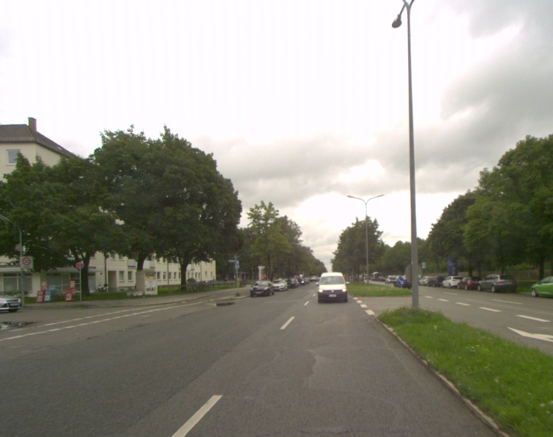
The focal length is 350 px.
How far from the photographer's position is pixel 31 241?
1334 inches

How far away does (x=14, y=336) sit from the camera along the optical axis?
12449 mm

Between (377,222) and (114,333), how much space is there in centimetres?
3562

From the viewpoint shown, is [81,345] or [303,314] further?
[303,314]

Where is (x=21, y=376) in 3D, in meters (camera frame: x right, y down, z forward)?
(-4.74, 3.02, 6.94)

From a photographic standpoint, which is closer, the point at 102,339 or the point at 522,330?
the point at 522,330

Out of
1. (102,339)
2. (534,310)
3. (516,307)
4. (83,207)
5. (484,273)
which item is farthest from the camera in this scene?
(484,273)

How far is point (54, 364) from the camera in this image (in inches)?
307

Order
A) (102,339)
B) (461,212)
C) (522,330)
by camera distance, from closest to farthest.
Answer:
(522,330)
(102,339)
(461,212)

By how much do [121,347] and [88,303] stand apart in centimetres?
1968

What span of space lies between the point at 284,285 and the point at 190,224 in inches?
572

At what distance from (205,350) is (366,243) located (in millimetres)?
36031

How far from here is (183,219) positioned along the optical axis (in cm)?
3004

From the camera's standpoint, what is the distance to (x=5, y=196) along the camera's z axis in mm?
29262

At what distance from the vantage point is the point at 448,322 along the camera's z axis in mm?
9899

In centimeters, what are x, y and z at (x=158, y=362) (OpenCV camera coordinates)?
(-239, 300, 723)

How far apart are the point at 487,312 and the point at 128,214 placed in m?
27.6

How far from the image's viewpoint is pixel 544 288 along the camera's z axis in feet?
63.6

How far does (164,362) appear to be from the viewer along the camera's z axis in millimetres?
7320

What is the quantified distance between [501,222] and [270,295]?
20.2m

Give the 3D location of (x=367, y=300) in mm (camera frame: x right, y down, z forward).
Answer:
(5790, 5096, 20605)

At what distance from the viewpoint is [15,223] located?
2639cm

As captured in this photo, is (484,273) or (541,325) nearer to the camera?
(541,325)
